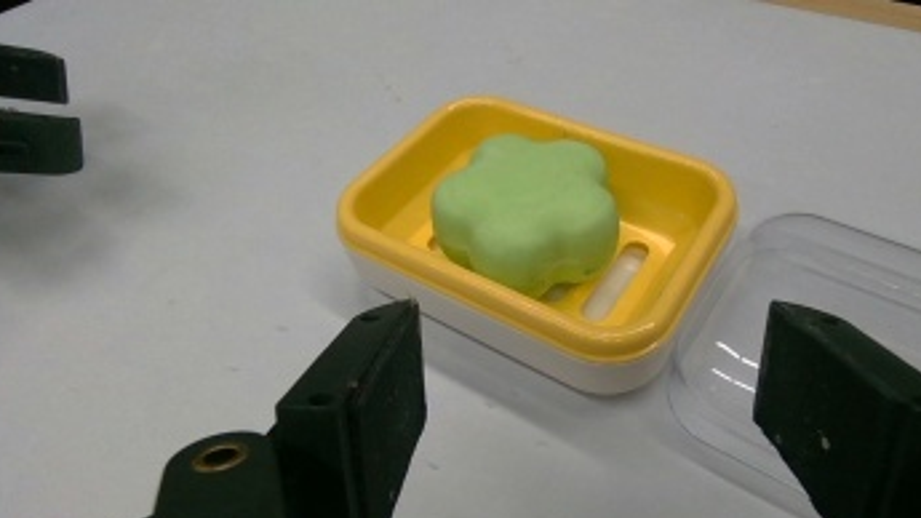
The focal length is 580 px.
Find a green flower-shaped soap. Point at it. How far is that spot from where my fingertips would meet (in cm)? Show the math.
Where the fingertips would meet: at (586, 354), depth ≈ 11.2 cm
Green flower-shaped soap: at (524, 206), depth ≈ 18.8 cm
Forward = object depth − fingertip depth = 18.8 − 11.2 = 7.6 cm
Right of the fingertips ≈ -1.4 cm
Down from the fingertips ≈ -4.3 cm
Total distance = √(forward² + right² + down²) = √(7.6² + (-1.4)² + (-4.3)²) = 8.8 cm
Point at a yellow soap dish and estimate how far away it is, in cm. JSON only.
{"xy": [591, 332], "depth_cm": 16.9}
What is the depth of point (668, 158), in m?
0.21
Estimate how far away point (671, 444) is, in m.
0.18
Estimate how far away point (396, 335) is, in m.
0.09
